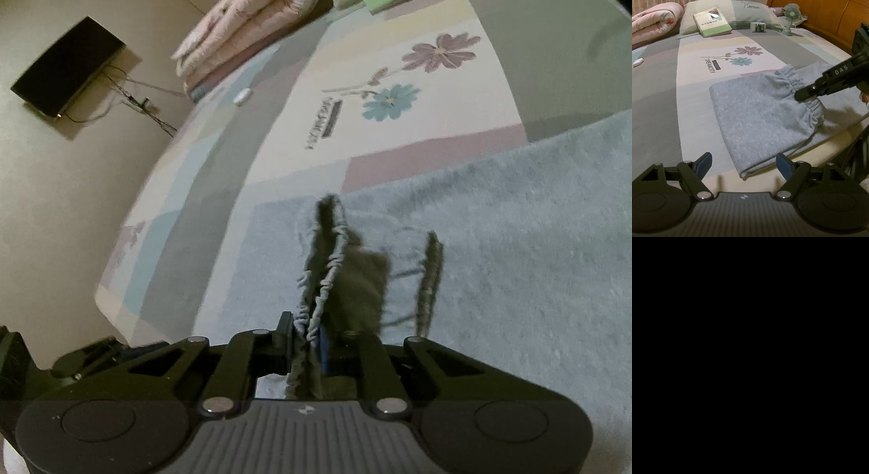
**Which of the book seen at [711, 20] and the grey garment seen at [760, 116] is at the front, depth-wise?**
the grey garment

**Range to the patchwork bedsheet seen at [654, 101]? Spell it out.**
twenty-seven centimetres

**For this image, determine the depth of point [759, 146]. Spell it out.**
twenty-one centimetres

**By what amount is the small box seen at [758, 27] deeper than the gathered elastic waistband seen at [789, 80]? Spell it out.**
forty centimetres

